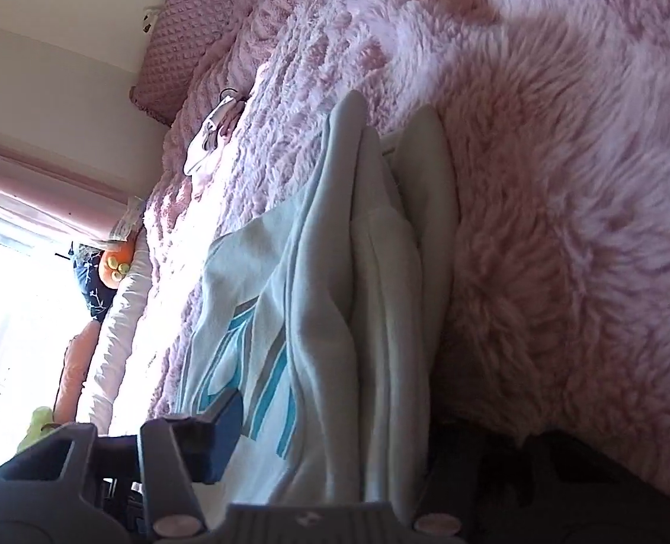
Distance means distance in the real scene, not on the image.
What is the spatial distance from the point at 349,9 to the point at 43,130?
185.2 centimetres

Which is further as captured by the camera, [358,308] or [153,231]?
[153,231]

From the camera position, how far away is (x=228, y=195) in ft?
2.357

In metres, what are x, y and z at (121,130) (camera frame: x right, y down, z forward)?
(-1.028, -0.704, 1.914)

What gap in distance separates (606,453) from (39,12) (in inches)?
109.08

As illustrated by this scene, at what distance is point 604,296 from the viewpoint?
3.24 inches

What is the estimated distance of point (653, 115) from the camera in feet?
0.261

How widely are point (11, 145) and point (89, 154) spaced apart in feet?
1.276

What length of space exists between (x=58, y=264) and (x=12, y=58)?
48.64 inches

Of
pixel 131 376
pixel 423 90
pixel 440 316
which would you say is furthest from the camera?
pixel 131 376

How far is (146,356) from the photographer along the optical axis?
918 millimetres

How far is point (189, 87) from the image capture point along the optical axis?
1.841 metres

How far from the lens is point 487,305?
11.5 centimetres

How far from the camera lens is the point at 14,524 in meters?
0.045

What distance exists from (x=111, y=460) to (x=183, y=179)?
159.9 centimetres

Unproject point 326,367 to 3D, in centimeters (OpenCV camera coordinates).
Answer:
(-0.2, 2.2, 10.1)

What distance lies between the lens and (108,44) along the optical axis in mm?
1952

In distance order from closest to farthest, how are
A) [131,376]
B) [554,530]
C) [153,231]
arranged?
[554,530], [131,376], [153,231]

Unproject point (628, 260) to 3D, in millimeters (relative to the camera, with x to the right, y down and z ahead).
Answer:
(62, -3, 79)

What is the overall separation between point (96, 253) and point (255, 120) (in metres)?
1.223

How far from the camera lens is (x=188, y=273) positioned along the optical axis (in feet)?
2.702

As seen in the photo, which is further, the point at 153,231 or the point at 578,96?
the point at 153,231

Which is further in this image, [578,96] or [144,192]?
[144,192]
